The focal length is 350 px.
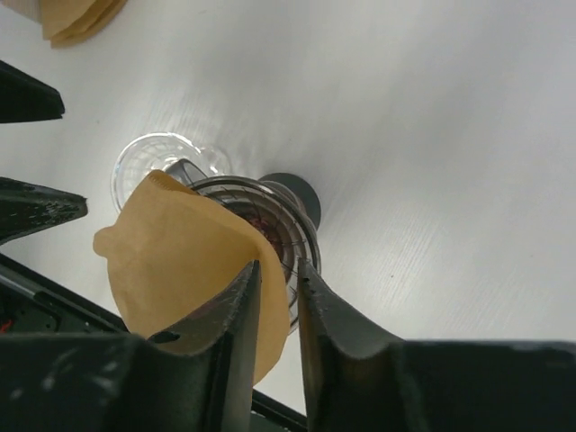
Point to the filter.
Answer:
[180, 262]

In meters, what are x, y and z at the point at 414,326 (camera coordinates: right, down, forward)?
(0.147, 0.124, 0.407)

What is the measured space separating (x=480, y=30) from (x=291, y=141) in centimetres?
22.3

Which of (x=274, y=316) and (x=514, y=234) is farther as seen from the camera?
(x=514, y=234)

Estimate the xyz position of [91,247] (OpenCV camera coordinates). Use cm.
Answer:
(-25.2, 3.6, 44.8)

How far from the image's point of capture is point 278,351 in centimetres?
17.4

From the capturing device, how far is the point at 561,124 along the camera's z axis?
0.357 m

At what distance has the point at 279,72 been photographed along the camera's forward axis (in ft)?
1.268

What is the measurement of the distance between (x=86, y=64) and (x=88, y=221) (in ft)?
0.623

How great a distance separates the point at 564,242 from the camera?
14.64 inches

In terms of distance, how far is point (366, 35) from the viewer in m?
0.369

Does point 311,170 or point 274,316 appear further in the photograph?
point 311,170

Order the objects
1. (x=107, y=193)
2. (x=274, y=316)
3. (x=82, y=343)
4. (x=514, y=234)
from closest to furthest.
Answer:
(x=82, y=343) → (x=274, y=316) → (x=514, y=234) → (x=107, y=193)

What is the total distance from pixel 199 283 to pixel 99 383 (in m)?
0.165

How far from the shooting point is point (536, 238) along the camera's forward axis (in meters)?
0.375

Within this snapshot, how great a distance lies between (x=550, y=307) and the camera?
38.4cm

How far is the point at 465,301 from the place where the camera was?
0.395 metres
